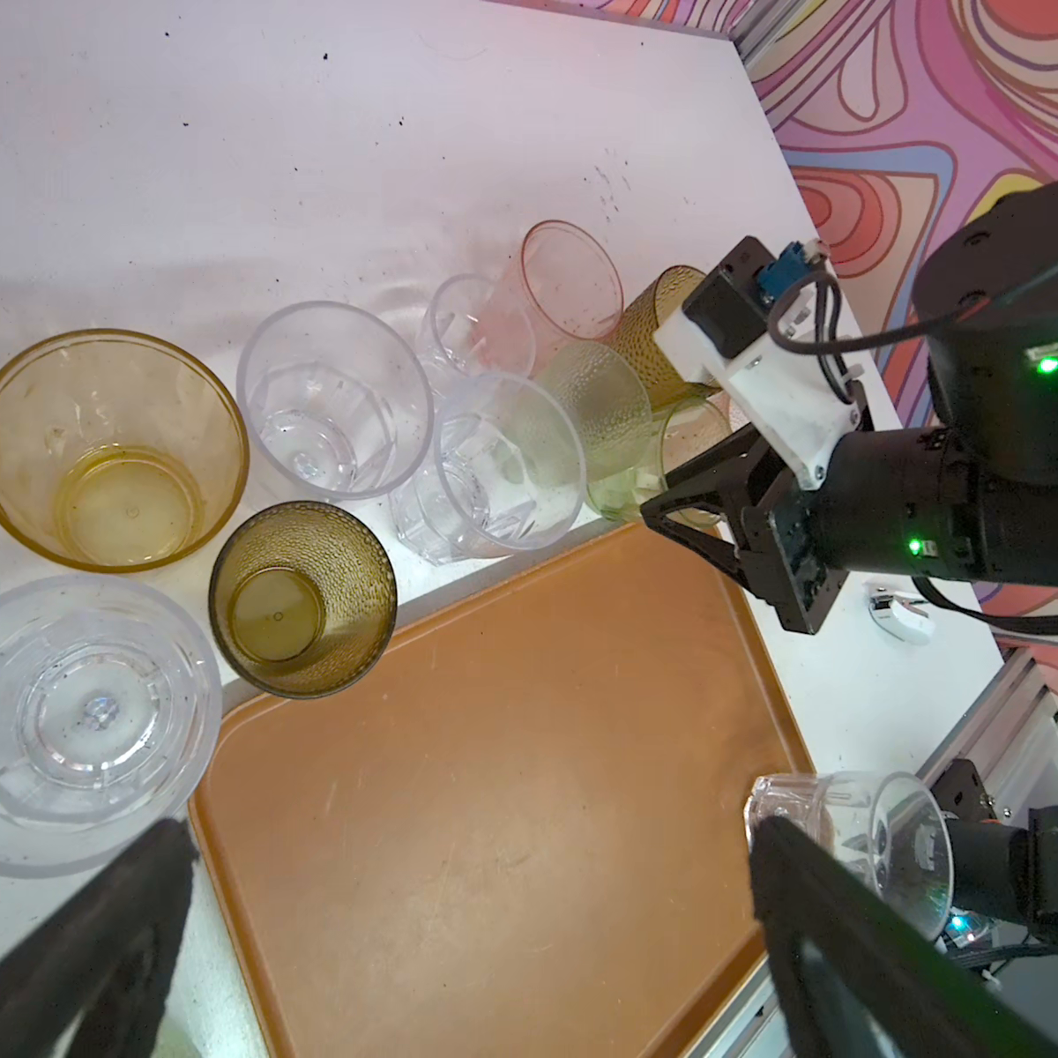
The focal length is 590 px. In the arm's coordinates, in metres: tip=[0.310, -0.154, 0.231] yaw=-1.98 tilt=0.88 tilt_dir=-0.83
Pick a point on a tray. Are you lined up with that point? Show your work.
Tray: at (475, 850)
Going straight down, the gripper lands at: (257, 774)
Gap right in the image ≈ 0.116 m
Gap up in the image ≈ -0.039 m
Image right, in the arm's axes = (cos(yaw), sin(yaw)) = (cos(-1.98), sin(-1.98)) = (-0.398, -0.917)
Image up, in the arm's axes = (-sin(yaw), cos(yaw)) = (0.917, -0.398)
Move = gap right × image right + gap up × image up = 0.116 × (-0.398, -0.917) + (-0.039) × (0.917, -0.398) = (-0.082, -0.091) m
Goal = tip + move = (0.310, -0.154) + (-0.082, -0.091) = (0.228, -0.245) m
Length of the move = √((-0.082)² + (-0.091)²) = 0.122 m
Lined up (within 0.02 m)? 0.122 ≥ 0.02, so no
